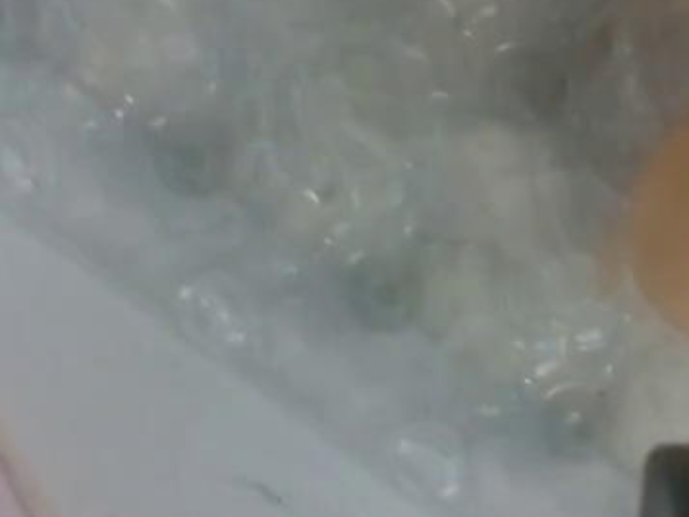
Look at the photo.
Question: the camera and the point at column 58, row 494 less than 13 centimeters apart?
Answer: no

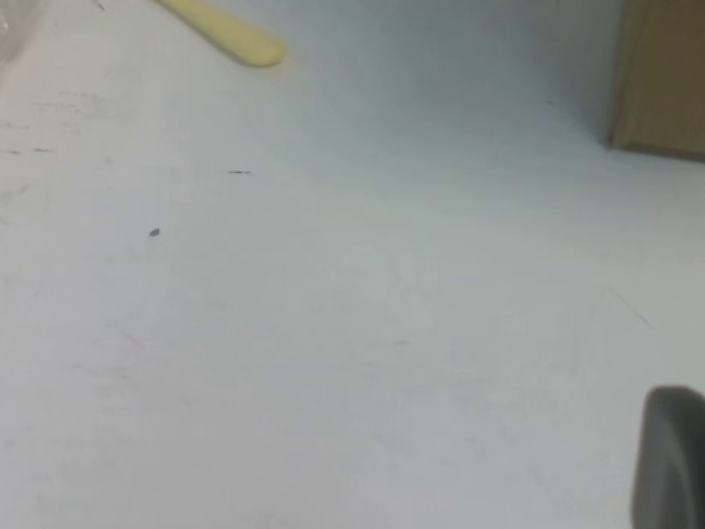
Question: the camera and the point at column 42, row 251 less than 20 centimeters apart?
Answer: no

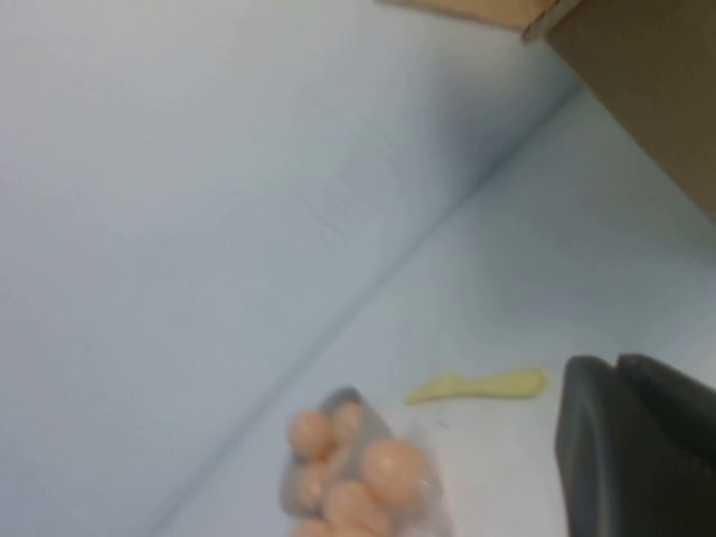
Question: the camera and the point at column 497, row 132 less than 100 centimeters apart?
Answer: yes

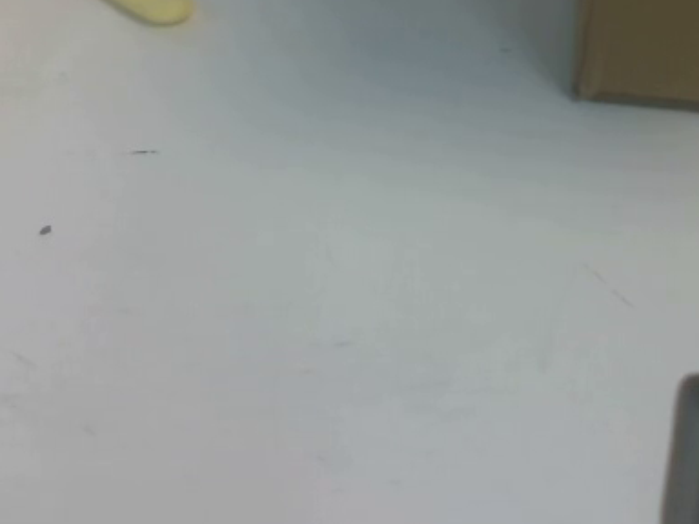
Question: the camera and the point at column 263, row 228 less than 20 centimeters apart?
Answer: no

